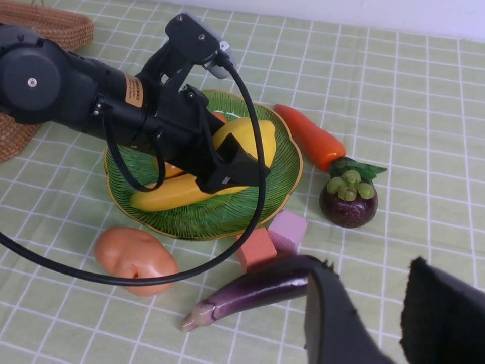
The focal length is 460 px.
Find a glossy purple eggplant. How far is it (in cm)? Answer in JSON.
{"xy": [270, 284], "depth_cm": 47.3}
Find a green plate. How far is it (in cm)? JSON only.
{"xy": [214, 219], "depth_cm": 56.7}
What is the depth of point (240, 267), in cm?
53.0
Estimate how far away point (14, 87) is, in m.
0.315
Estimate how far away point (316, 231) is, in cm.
55.5
